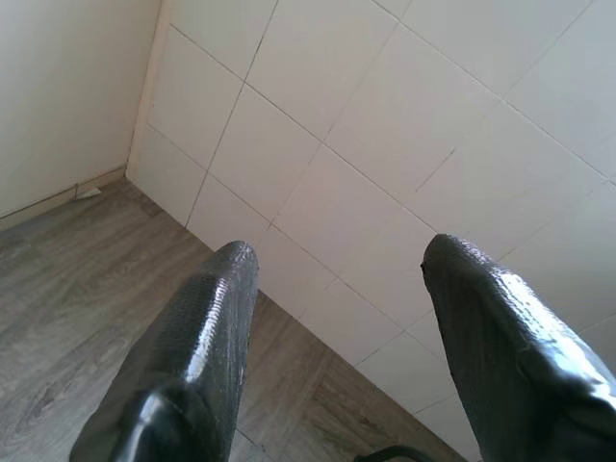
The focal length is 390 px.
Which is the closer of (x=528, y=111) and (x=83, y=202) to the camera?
(x=528, y=111)

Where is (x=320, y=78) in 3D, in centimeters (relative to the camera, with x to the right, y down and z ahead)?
(2.9, -26.9, 70.3)

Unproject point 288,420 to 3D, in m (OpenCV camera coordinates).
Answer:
(-0.034, 0.424, 0.838)

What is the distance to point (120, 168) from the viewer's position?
3.295 ft

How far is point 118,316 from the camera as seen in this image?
822mm

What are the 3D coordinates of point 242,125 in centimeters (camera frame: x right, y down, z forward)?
(-13.3, -21.6, 83.2)

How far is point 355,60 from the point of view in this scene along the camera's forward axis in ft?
2.16

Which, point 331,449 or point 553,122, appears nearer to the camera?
point 553,122

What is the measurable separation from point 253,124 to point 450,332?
2.571 ft

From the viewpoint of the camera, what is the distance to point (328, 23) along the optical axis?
25.64 inches

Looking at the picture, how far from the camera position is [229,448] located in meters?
0.07

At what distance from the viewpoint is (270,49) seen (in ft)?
2.38

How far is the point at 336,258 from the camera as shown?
2.872 feet

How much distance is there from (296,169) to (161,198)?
0.44 m

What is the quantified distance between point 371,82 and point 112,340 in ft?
2.33

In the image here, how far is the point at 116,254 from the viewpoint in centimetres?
90.3

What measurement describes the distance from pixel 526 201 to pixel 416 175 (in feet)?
0.61

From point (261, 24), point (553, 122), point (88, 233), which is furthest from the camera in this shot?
point (88, 233)

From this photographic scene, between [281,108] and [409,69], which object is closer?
[409,69]

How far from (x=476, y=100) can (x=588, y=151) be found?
0.18m

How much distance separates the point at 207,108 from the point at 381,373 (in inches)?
30.19

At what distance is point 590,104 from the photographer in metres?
0.54

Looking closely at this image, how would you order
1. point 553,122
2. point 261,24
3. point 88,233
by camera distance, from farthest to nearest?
1. point 88,233
2. point 261,24
3. point 553,122
